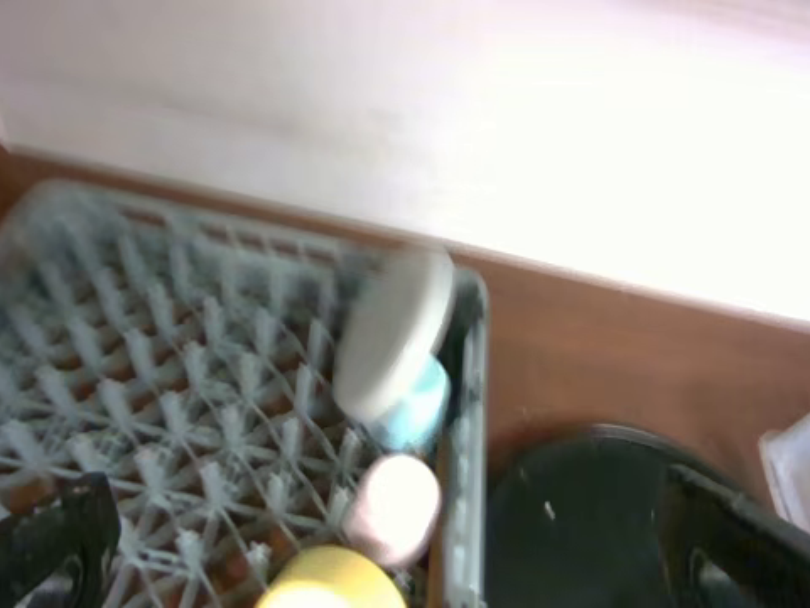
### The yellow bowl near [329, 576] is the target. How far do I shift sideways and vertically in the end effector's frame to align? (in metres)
0.041 m left / 0.264 m down.

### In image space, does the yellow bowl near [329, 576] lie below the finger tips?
Yes.

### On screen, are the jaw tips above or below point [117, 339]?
Below.

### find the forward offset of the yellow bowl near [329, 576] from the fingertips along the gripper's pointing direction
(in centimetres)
Roughly 18.7 cm.

